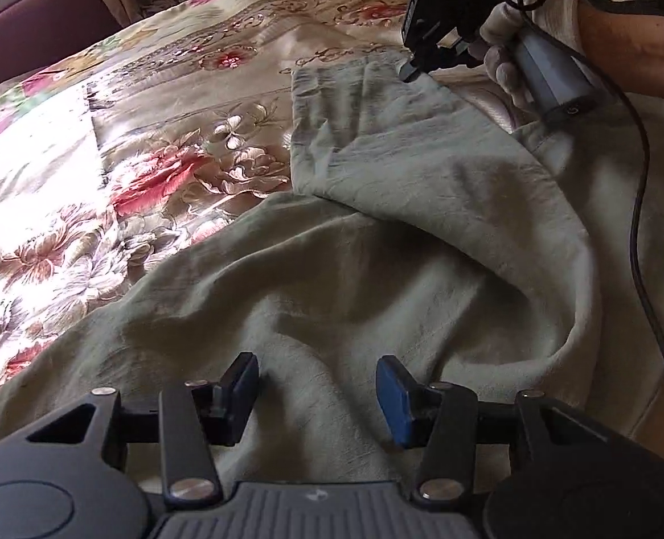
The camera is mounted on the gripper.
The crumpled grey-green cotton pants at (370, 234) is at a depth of 20.4 centimetres.
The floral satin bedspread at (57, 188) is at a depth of 35.6 centimetres.
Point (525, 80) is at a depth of 24.4 centimetres.
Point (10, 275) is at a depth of 27.8 centimetres.
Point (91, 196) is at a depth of 33.3 centimetres.
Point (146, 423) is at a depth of 9.0 centimetres.
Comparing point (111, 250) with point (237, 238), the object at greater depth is point (111, 250).
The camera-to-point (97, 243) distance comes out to 28.4 centimetres.
